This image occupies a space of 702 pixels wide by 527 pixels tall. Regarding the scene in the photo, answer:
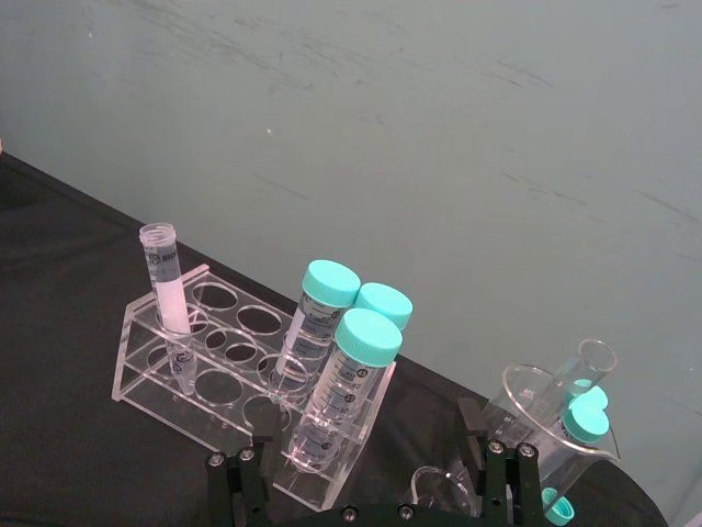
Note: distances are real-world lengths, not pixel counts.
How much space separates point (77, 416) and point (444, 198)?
1.906ft

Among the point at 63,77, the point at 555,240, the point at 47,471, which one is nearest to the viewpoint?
the point at 47,471

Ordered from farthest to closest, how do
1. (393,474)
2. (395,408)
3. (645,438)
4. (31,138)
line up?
(31,138), (645,438), (395,408), (393,474)

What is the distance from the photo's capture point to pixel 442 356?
2.680ft

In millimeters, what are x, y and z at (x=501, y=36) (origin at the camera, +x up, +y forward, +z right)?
(316, 596, 212)

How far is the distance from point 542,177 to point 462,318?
0.277 metres

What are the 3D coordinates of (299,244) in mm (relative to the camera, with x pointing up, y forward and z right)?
(38, 818, -94)

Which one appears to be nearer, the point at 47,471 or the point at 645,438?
the point at 47,471

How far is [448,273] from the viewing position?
2.460ft

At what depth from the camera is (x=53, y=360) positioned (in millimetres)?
291

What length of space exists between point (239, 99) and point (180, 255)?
40.7 centimetres

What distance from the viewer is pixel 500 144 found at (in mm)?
645

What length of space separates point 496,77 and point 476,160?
4.72 inches

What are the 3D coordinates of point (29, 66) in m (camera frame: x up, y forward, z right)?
(0.385, 0.834, -0.624)

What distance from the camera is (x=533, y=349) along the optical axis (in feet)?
2.451

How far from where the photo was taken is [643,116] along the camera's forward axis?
574 mm

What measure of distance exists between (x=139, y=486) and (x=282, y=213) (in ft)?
1.969

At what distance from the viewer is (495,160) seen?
2.152 ft

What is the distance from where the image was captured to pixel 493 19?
1.944 ft

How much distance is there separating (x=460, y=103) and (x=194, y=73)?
46.1cm

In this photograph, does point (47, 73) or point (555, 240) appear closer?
point (555, 240)

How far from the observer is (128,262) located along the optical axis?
407 millimetres

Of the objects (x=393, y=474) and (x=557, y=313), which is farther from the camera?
(x=557, y=313)
